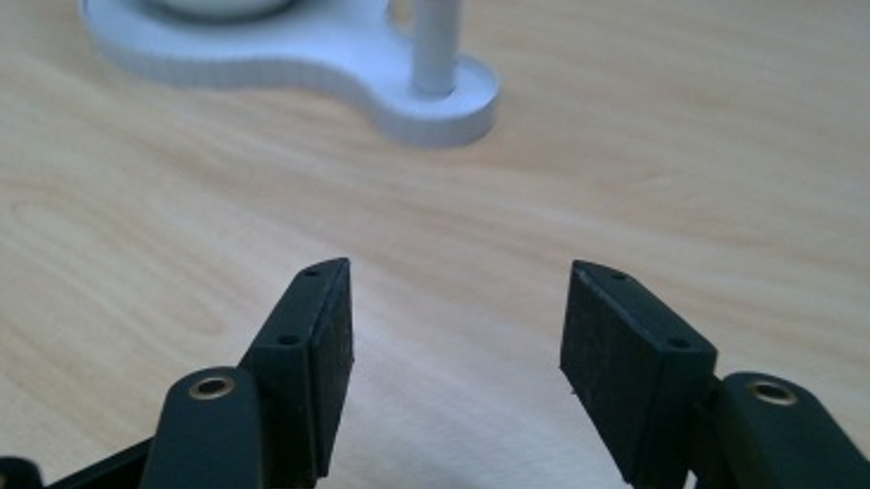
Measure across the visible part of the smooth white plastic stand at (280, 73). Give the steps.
Real span ~ 17.2 cm
Edges: (133, 73), (490, 73)
Apparent span = 490 - 133 = 357 px
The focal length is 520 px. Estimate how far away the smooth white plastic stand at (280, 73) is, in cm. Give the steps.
Depth = focal length * real span / apparent span = 520 * 17.2 / 357 = 25.1 cm
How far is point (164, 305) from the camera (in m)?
0.162
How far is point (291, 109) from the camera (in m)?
0.237
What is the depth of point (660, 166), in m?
0.222
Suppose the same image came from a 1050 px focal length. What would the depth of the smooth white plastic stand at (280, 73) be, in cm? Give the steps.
Depth = focal length * real span / apparent span = 1050 * 17.2 / 357 = 50.6 cm
